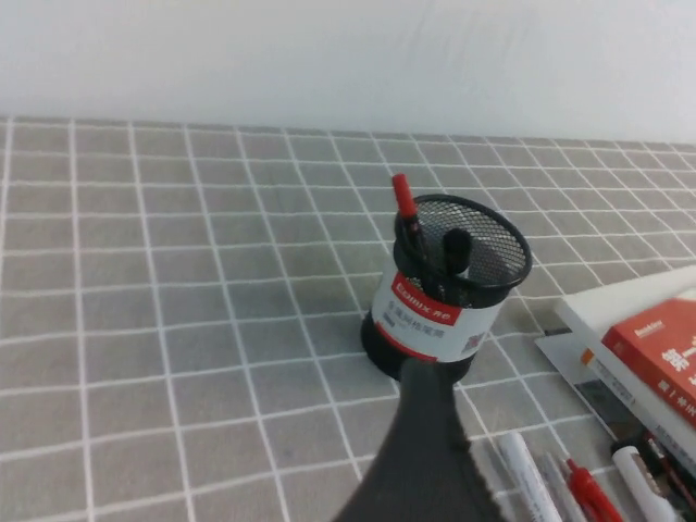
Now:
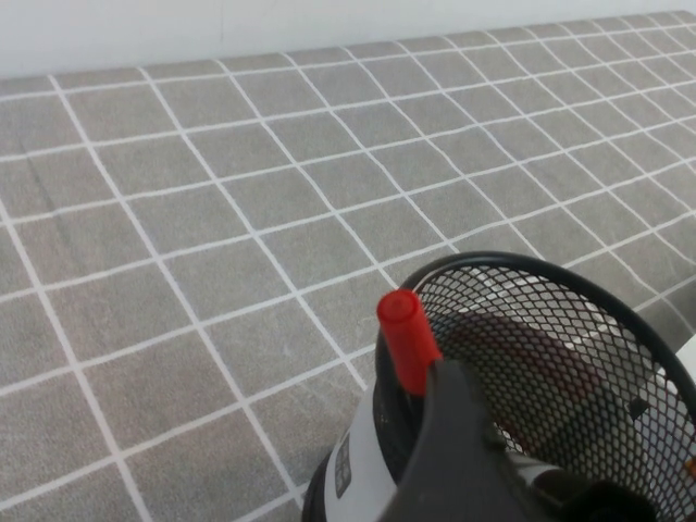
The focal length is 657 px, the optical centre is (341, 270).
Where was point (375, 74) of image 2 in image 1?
[462, 151]
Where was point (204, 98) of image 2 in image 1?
[357, 149]
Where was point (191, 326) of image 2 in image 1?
[327, 242]
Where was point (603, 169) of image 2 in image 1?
[604, 225]
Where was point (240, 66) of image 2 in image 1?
[381, 137]
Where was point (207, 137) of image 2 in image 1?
[354, 167]
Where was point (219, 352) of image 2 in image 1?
[338, 255]
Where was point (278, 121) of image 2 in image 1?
[396, 166]
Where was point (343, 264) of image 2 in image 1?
hidden
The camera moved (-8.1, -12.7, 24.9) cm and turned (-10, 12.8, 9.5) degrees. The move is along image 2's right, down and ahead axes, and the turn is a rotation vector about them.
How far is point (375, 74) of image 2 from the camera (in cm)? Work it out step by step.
In image 1: (462, 151)
Lens distortion: small
Corrected for the turn = (462, 151) rotated by (10, -12.8, -9.5) degrees = (285, 23)
Disparity in x = 285 - 375 = -90 px
Pixels from centre = 285 - 341 = -56 px
Depth = (focal length · move right - pixels from centre · move ahead) / disparity = (657 · (-8.1) - (-56) · 24.9) / (-90) = (-5321.7 - (-1394.4)) / (-90) = -3927.3 / (-90) = 43.6 cm
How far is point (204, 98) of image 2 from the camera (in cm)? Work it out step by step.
In image 1: (357, 149)
Lens distortion: small
Corrected for the turn = (357, 149) rotated by (10, -12.8, -9.5) degrees = (174, 32)
Disparity in y = 32 - 98 = -66 px
Pixels from centre = 32 - 270 = -238 px
Depth = (focal length · move down - pixels from centre · move ahead) / disparity = (657 · (-12.7) - (-238) · 24.9) / (-66) = (-8343.9 - (-5926.2)) / (-66) = -2417.7 / (-66) = 36.6 cm
